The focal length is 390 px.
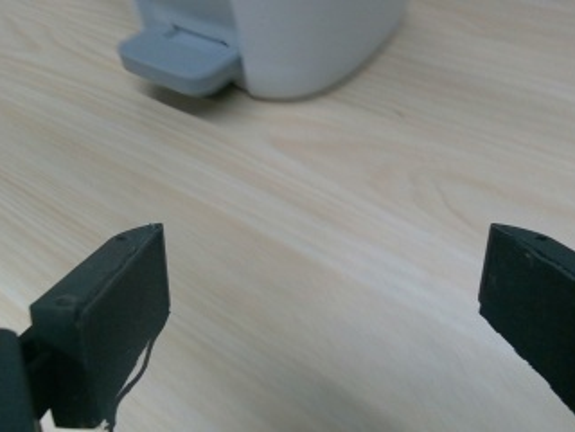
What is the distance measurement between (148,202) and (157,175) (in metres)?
0.02

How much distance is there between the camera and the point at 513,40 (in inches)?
10.55

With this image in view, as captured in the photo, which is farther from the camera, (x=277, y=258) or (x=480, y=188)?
(x=480, y=188)

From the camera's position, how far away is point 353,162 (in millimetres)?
200

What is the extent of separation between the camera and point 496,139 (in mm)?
208

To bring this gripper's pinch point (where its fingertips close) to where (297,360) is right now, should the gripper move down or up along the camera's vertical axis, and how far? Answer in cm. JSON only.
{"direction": "down", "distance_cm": 4.3}

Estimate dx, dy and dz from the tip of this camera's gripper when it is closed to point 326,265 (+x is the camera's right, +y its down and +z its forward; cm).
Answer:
(0.7, 1.2, 5.1)

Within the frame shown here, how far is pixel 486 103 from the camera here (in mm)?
227

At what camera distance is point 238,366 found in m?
0.14

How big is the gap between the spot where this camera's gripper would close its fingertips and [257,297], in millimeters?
54

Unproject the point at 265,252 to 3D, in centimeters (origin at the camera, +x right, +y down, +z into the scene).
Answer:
(-1.0, 1.6, 16.8)

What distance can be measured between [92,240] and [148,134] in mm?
71

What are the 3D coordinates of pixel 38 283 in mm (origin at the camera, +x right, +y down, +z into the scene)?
(-103, 28, 161)

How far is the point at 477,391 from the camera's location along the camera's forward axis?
13.2cm

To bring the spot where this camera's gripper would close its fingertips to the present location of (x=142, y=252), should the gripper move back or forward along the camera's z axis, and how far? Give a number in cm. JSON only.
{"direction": "back", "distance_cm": 3.1}

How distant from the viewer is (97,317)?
6.6cm

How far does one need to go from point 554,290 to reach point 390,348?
77mm

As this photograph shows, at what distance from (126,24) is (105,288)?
0.956 ft

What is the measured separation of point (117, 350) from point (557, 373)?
84 mm

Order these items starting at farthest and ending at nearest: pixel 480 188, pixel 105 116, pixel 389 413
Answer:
1. pixel 105 116
2. pixel 480 188
3. pixel 389 413

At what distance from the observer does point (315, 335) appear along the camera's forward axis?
145mm

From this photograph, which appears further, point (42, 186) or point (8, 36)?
point (8, 36)

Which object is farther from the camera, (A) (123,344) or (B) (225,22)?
(B) (225,22)

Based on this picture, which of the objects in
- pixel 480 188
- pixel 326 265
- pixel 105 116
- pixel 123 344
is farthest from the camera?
pixel 105 116

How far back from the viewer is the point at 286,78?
0.703ft

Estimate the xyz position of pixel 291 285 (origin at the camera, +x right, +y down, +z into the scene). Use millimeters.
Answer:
(2, 28, 158)

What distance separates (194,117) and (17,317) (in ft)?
0.43
